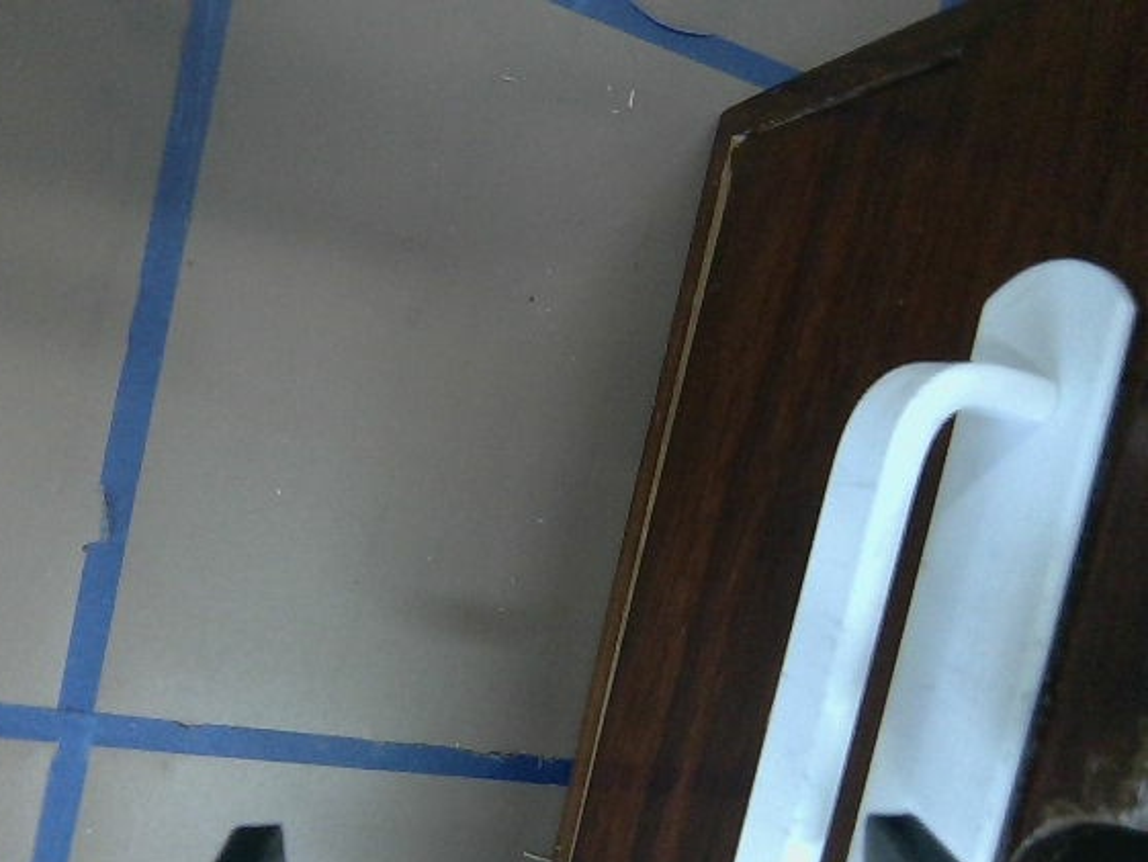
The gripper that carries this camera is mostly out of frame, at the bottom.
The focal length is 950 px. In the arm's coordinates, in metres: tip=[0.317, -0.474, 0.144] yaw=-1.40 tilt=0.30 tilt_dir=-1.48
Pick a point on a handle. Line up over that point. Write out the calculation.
Handle: at (1032, 398)
Going straight down, the gripper lands at: (401, 627)
Error right in the image ≈ 0.072 m
Error up in the image ≈ 0.073 m
Image right, in the arm's axes = (cos(yaw), sin(yaw)) = (cos(-1.40), sin(-1.40)) = (0.170, -0.985)
Image up, in the arm's axes = (-sin(yaw), cos(yaw)) = (0.985, 0.170)
Move = error right × image right + error up × image up = 0.072 × (0.170, -0.985) + 0.073 × (0.985, 0.170) = (0.084, -0.059) m
Goal = tip + move = (0.317, -0.474) + (0.084, -0.059) = (0.401, -0.533) m
Length of the move = √(0.084² + (-0.059)²) = 0.103 m
Lined up before the move (within 0.02 m)? 0.103 ≥ 0.02, so no
